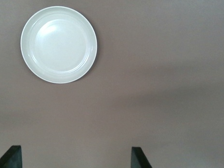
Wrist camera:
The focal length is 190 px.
Does the beige plate @ (59,44) have a width larger than 100 mm? True or false?

true

